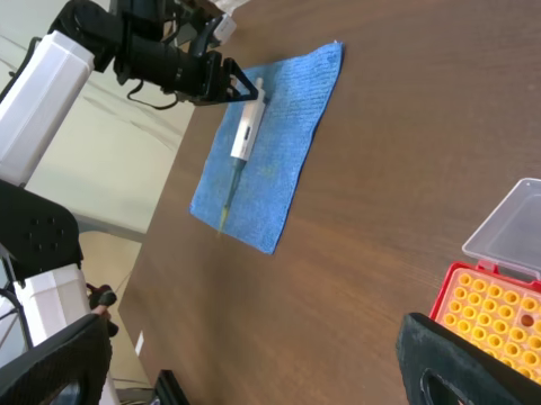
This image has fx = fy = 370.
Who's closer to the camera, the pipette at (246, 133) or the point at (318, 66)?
I'd say the point at (318, 66).

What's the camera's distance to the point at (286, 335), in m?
The depth is 0.43 m.

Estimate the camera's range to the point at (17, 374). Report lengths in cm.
Roughly 6 cm from the viewpoint.

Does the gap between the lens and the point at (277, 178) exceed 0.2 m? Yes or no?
Yes.

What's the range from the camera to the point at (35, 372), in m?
I'd estimate 0.06 m.

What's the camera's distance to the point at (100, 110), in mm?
Maybe 1543 mm.

